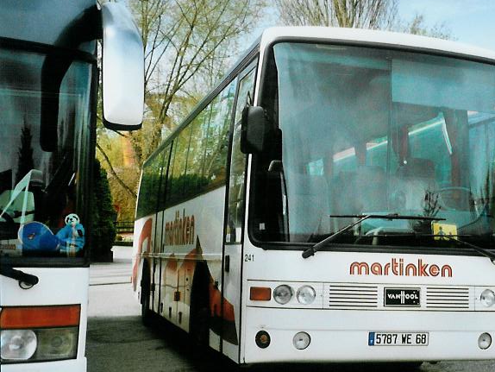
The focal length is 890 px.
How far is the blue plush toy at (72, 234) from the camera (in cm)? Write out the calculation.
Endpoints: (70, 213), (70, 254)
True size ≈ 22.3 cm
Size in pixels = 254 − 213 = 41 px
Distance from the camera = focal length × true size / size in pixels = 890 × 22.3 / 41 = 484.1 cm
